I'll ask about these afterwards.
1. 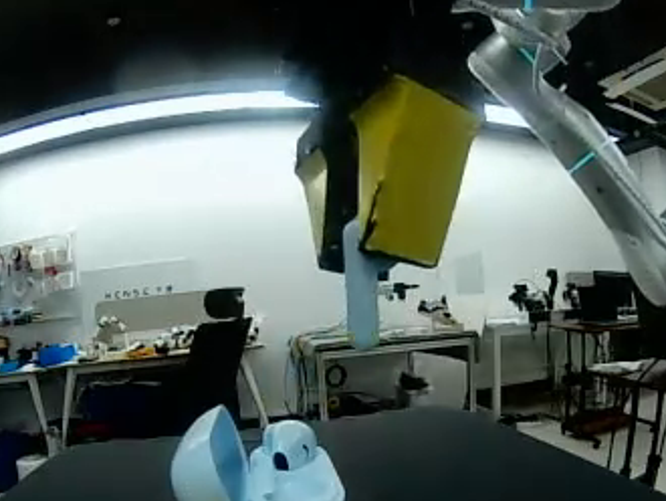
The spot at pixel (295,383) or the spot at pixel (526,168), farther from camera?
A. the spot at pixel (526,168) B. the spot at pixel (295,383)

A. the spot at pixel (526,168)

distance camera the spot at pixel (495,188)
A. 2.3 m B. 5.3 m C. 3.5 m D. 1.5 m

C. 3.5 m

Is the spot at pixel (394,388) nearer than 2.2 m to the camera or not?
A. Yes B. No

B. No

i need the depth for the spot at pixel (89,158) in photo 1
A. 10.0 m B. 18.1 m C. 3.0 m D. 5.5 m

C. 3.0 m

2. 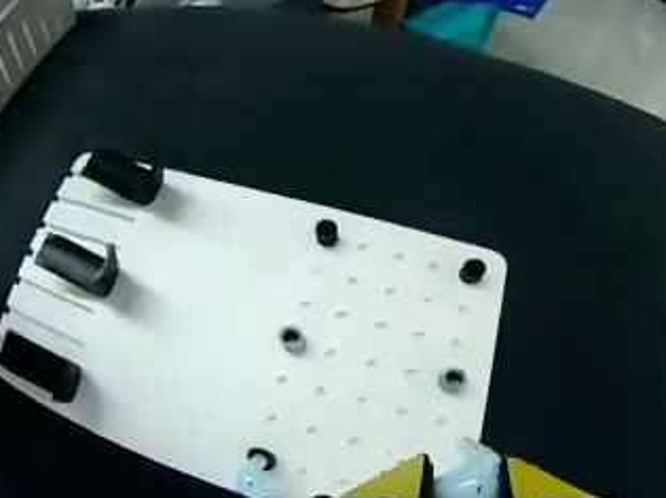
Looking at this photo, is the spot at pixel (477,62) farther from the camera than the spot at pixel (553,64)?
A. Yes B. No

B. No

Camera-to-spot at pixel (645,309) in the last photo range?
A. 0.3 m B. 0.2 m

B. 0.2 m

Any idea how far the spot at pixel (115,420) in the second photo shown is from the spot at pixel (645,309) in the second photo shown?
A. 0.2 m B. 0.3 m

B. 0.3 m

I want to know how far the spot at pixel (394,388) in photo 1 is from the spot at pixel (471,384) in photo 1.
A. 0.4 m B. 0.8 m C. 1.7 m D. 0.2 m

B. 0.8 m

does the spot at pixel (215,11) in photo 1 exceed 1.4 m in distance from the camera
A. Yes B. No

A. Yes

